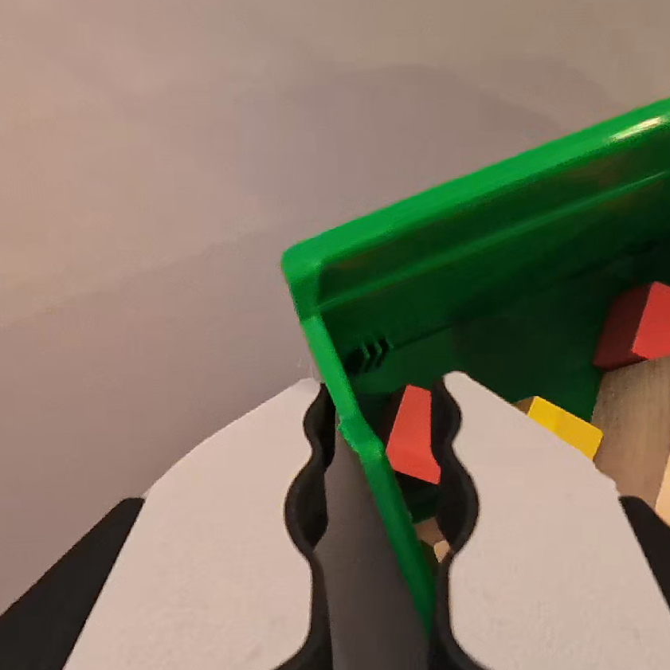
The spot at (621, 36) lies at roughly 25.0 centimeters from the camera.
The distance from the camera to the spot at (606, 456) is 19.2 centimeters.
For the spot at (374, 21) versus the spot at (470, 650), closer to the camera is the spot at (470, 650).
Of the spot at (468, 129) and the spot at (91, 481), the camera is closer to the spot at (91, 481).
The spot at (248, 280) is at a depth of 21.6 centimeters.
